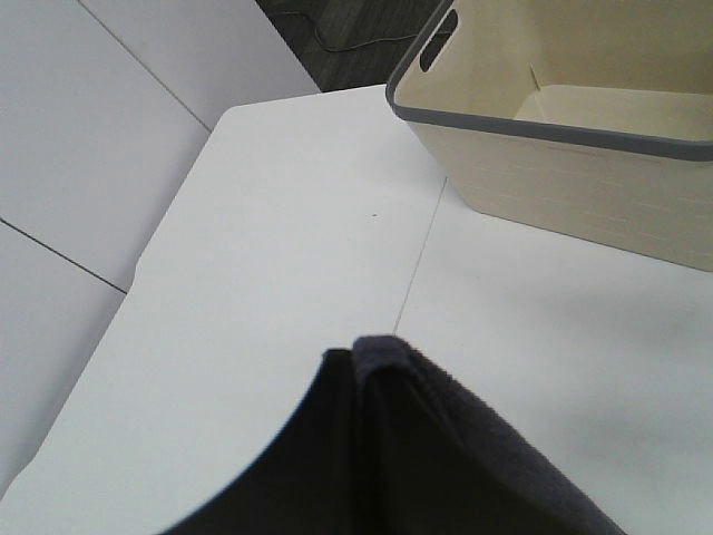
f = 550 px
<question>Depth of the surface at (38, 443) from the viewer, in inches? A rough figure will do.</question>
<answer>36 inches</answer>
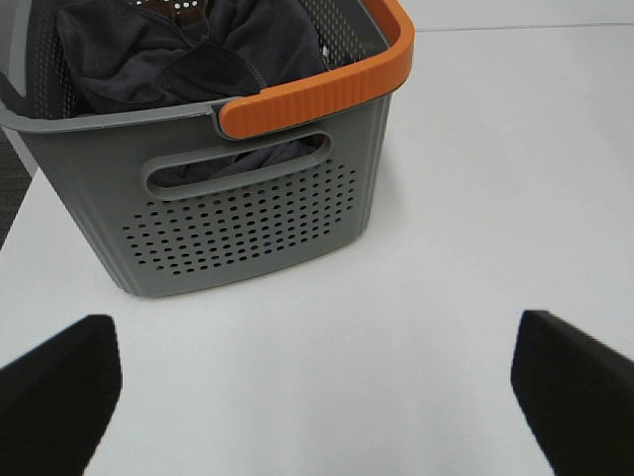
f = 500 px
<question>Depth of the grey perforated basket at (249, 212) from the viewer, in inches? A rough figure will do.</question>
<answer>14 inches</answer>
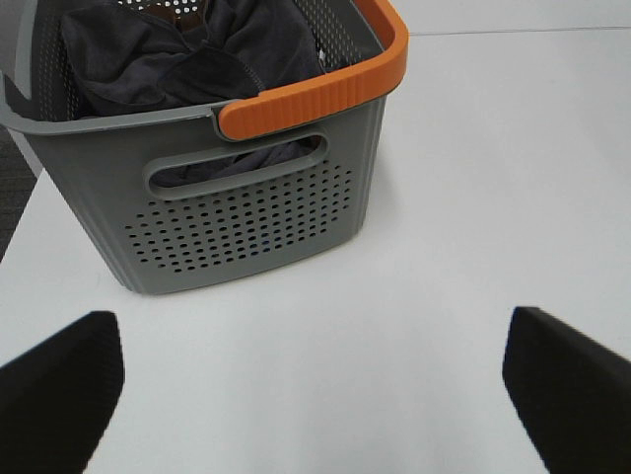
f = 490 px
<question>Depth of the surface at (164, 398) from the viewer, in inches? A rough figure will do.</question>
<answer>14 inches</answer>
